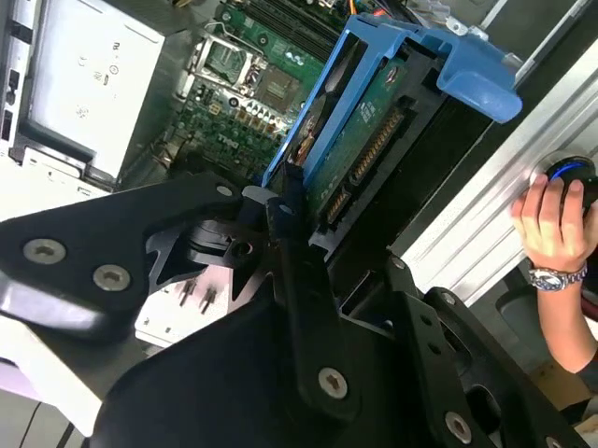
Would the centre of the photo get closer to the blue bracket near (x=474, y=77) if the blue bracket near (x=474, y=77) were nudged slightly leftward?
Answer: yes
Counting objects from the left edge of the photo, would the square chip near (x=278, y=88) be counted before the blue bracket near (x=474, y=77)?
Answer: yes
